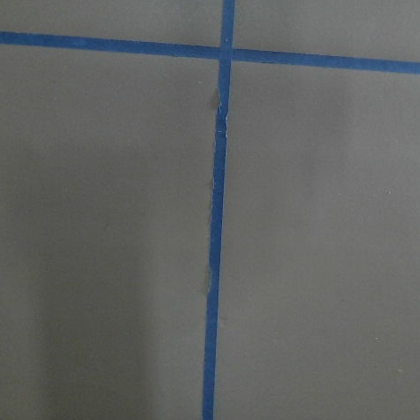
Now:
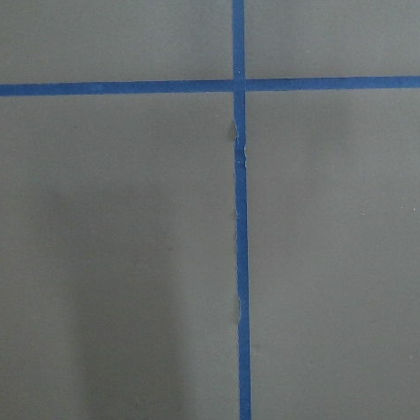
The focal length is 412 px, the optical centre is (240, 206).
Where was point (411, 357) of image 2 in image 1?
[376, 338]
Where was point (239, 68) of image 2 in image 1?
[227, 36]
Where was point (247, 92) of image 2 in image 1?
[233, 61]
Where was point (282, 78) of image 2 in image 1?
[269, 50]
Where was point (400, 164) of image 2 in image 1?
[379, 147]
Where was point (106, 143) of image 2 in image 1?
[85, 100]
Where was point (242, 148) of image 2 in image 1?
[224, 118]
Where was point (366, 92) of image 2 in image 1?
[352, 72]
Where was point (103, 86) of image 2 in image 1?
[86, 41]
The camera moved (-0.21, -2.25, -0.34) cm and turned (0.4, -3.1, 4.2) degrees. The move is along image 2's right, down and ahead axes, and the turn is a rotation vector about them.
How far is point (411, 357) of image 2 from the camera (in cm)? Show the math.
Same point in image 1: (376, 338)
Lens distortion: small
Corrected for the turn = (376, 338) rotated by (-0.4, 3.1, -4.2) degrees = (411, 333)
Shift in y = 333 - 357 = -24 px
Pixels from centre = 333 - 206 = 127 px
Depth = (focal length * move down - pixels from centre * move ahead) / shift = (412 * (-2.25) - 127 * (-0.34)) / (-24) = (-927 - (-43.18)) / (-24) = -883.82 / (-24) = 36.8 cm
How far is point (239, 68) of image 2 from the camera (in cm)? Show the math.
Same point in image 1: (227, 36)
Lens distortion: small
Corrected for the turn = (227, 36) rotated by (-0.4, 3.1, -4.2) degrees = (237, 40)
Shift in y = 40 - 68 = -28 px
Pixels from centre = 40 - 206 = -166 px
Depth = (focal length * move down - pixels from centre * move ahead) / shift = (412 * (-2.25) - (-166) * (-0.34)) / (-28) = (-927 - 56.44) / (-28) = -983.44 / (-28) = 35.1 cm
